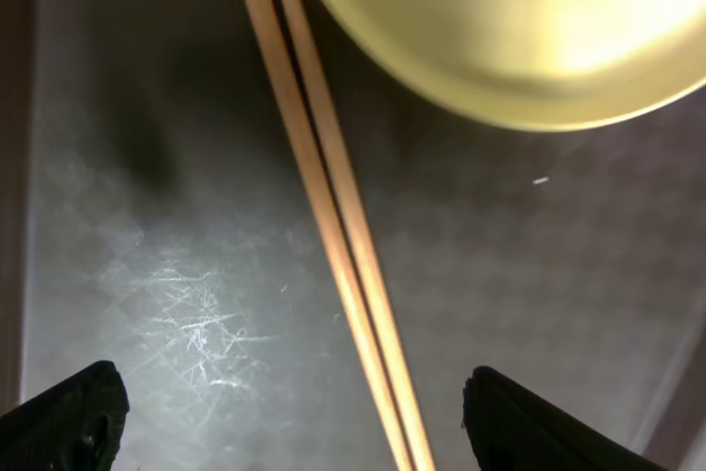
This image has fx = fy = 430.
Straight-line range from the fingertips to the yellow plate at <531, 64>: 13.1 cm.
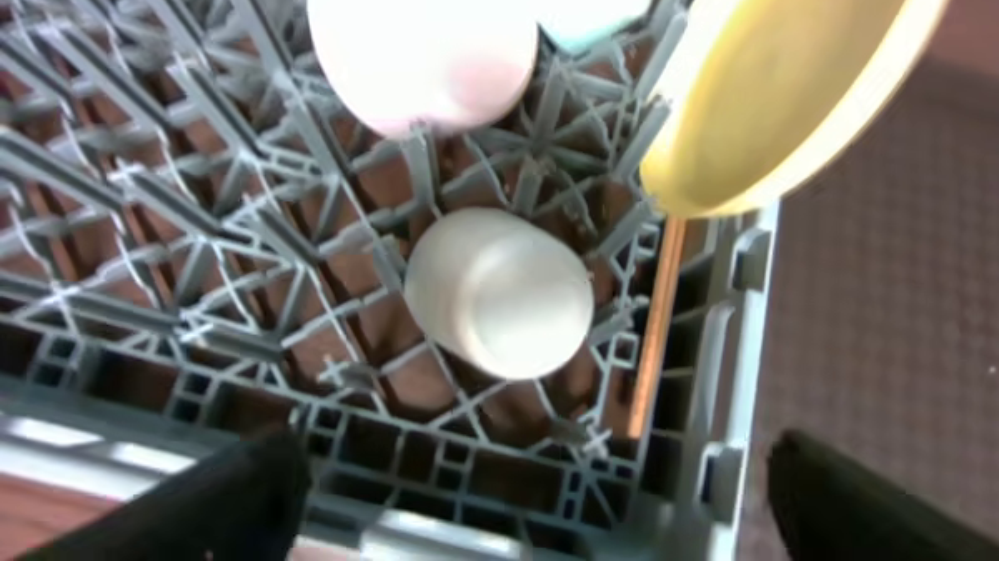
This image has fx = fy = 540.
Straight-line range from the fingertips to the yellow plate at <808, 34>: 24.5 cm.
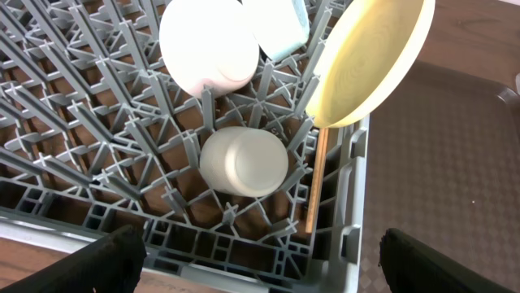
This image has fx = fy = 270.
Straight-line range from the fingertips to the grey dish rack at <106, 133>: 26.4 cm.
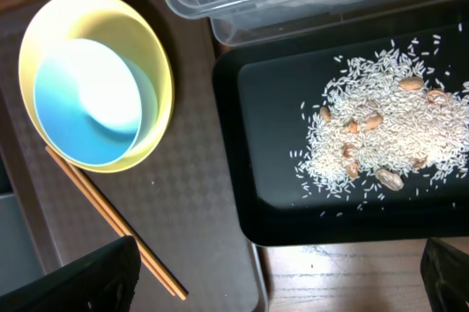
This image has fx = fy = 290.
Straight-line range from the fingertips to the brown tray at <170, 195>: 26.5 cm.
